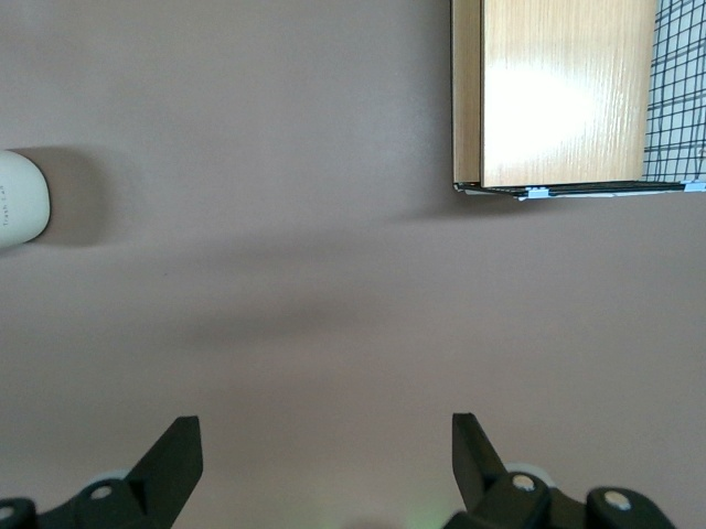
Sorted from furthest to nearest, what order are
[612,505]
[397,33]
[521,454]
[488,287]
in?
[521,454], [488,287], [397,33], [612,505]

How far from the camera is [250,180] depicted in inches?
22.68

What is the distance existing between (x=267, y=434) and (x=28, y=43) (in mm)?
628

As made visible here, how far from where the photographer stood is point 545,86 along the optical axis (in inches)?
15.65

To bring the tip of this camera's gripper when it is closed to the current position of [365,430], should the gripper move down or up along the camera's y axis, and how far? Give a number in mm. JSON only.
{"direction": "down", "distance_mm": 197}

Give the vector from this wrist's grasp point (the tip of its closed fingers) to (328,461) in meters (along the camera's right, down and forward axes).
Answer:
(-0.036, 0.250, 0.498)

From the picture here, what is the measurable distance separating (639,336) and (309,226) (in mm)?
496

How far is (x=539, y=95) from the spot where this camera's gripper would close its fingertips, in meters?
0.373

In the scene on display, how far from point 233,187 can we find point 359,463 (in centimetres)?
45.2

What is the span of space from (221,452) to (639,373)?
63.9 cm

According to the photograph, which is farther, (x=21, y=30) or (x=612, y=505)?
(x=21, y=30)

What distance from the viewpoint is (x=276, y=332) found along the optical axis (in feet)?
2.021

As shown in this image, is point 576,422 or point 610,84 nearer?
point 610,84

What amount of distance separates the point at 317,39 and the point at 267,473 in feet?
2.077

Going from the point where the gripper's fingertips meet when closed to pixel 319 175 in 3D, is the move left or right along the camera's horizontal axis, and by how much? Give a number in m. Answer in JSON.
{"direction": "left", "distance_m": 0.042}

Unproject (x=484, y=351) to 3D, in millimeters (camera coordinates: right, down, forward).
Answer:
(183, 124, 614)

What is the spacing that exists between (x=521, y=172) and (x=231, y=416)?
0.528 meters

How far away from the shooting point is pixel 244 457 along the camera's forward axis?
2.151 ft

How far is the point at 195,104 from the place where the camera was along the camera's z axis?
558 mm

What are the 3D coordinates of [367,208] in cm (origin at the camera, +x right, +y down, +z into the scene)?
(1.3, -7.7, 58.0)

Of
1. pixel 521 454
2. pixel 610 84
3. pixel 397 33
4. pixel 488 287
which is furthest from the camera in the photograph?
pixel 521 454

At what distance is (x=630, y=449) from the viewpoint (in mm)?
640

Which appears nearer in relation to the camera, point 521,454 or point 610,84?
point 610,84

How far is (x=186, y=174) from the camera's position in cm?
57.7

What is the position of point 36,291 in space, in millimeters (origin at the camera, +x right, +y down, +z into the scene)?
(-468, 38, 614)

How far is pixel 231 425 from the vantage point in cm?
64.6

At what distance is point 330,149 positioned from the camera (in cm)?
56.6
